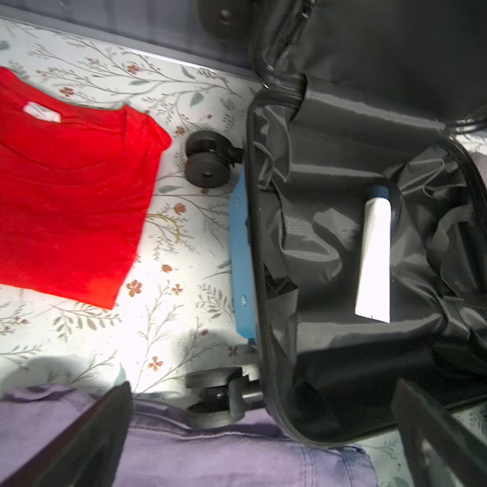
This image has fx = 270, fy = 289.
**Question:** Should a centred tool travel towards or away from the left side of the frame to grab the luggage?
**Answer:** away from

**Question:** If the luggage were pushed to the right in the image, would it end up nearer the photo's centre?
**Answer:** no

